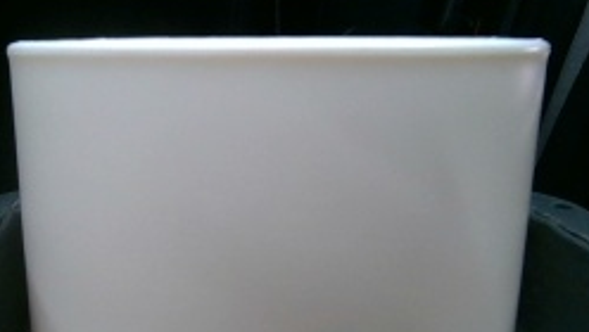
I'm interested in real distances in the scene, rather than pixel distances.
Q: distance between the spot at pixel (362, 17) and the spot at pixel (554, 86)? Around 2.4 feet.
What's the range from the camera to the spot at pixel (340, 10)? Around 5.3 feet.
Next: the spot at pixel (157, 53) or the spot at pixel (321, 15), which is closer to the camera? The spot at pixel (157, 53).
Range to the spot at pixel (362, 17)? Around 5.5 feet.
